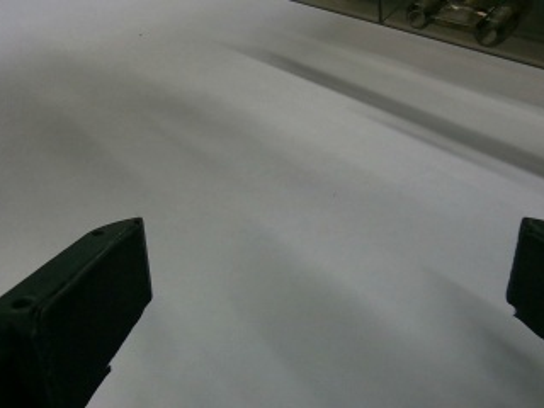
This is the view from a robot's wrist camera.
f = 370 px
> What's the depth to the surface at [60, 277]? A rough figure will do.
Somewhere near 7 cm.
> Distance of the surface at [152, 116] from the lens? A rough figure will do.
About 20 cm from the camera.
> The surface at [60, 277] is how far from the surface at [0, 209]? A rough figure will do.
Best guess: 15 cm.
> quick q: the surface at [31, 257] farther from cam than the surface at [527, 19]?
Yep.
